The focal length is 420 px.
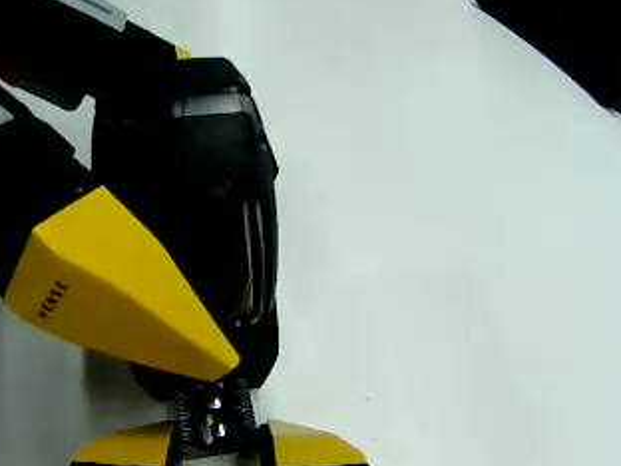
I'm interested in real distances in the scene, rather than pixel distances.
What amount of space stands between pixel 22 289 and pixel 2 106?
4.1 centimetres

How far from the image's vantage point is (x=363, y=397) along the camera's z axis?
0.14 meters

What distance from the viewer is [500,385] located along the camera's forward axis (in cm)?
14.3

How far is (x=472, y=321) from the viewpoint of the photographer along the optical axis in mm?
160

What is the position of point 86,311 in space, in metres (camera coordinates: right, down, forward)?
(-0.042, 0.016, 0.072)

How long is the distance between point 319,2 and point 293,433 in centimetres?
36.9

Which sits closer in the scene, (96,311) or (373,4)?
(96,311)

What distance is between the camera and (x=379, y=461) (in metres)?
0.12

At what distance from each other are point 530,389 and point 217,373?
0.413 feet

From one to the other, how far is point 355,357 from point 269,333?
0.04 metres

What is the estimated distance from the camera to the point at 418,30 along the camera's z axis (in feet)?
1.11

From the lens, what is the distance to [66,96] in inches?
5.21

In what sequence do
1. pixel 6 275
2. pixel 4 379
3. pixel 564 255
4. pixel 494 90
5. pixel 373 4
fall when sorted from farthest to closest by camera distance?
pixel 373 4
pixel 494 90
pixel 564 255
pixel 4 379
pixel 6 275

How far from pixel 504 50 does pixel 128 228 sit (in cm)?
38.8

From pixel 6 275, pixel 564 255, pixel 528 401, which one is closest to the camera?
pixel 6 275

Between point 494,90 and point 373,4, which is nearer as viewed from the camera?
point 494,90

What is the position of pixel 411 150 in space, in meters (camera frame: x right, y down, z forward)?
(0.056, -0.044, 0.223)

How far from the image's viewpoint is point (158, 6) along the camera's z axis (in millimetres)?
333

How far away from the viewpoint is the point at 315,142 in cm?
21.7

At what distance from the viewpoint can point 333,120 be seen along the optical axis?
0.23 metres

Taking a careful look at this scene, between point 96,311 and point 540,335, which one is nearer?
point 96,311

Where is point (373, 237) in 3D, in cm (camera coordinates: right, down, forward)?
(2.7, 0.2, 18.1)

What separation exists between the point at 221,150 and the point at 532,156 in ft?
0.73
